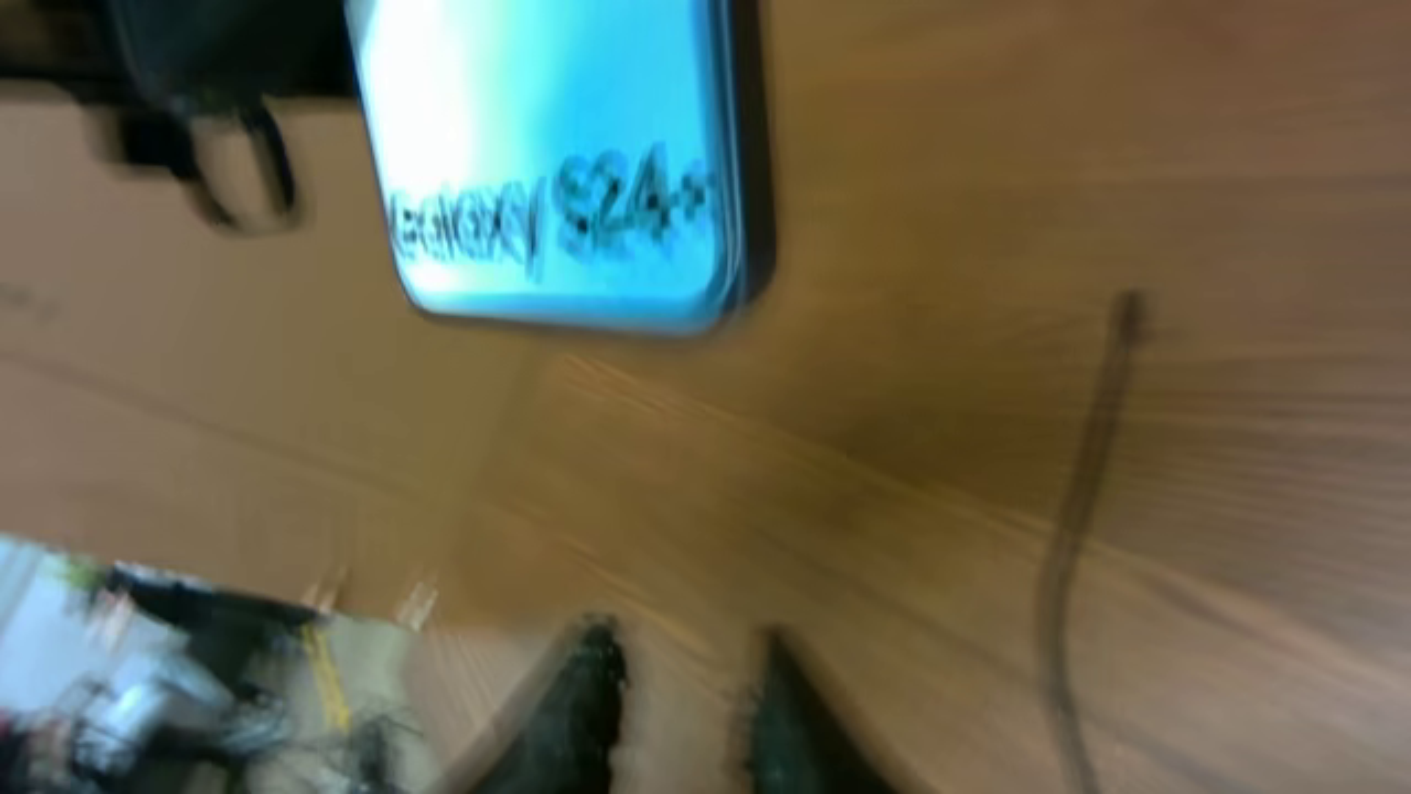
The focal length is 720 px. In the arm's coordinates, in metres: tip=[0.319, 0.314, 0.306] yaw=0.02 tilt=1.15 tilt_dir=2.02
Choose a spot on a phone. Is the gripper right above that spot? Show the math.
Phone: pixel (565, 113)
Spot straight below the gripper: (1221, 775)
Gap right in the picture ≈ 0.022 m (as if seen from straight overhead; perspective puts the point's pixel left of the landing spot)
Gap up in the picture ≈ 0.047 m
Picture right, in the arm's axes = (cos(yaw), sin(yaw)) = (cos(0.02), sin(0.02)) = (1.000, 0.020)
Picture up, in the arm's axes = (-sin(yaw), cos(yaw)) = (-0.020, 1.000)
Move = gap right * picture right + gap up * picture up = 0.022 * (1.000, 0.020) + 0.047 * (-0.020, 1.000) = (0.021, 0.047) m
New position = tip + move = (0.319, 0.314) + (0.021, 0.047) = (0.340, 0.361) m
Distance to move = sqrt(0.021^2 + 0.047^2) = 0.051 m
Lined up (within 0.02 m)? 0.051 >= 0.02, so no
